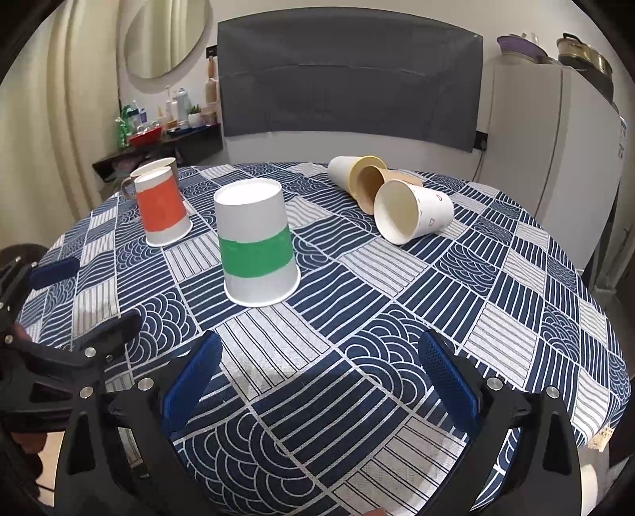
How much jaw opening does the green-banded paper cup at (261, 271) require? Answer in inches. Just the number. 2.3
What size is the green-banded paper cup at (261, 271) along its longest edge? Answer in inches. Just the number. 4.2
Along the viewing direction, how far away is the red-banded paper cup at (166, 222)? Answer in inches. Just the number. 10.4
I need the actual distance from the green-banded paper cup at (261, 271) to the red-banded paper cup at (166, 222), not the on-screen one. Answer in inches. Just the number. 6.9
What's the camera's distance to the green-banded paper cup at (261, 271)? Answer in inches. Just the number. 7.3
